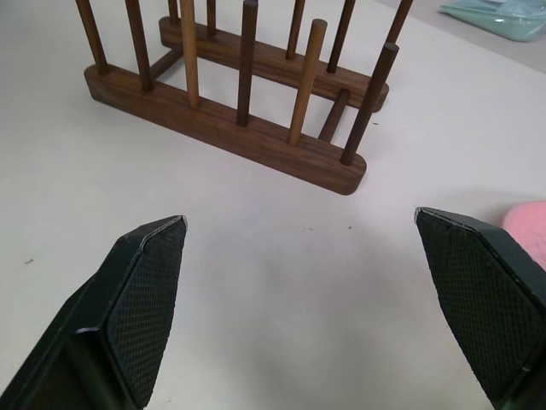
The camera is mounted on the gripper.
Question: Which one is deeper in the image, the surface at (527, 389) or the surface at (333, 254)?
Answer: the surface at (333, 254)

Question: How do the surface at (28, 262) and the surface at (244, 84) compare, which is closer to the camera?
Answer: the surface at (28, 262)

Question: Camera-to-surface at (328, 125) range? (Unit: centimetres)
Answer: 25.3 cm

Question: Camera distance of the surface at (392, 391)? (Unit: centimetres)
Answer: 14.9 cm

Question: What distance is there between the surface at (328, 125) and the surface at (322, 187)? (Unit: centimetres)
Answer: 5.5 cm

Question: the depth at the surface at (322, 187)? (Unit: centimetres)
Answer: 22.7 cm

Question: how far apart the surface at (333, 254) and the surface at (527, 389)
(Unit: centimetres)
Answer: 13.5 cm

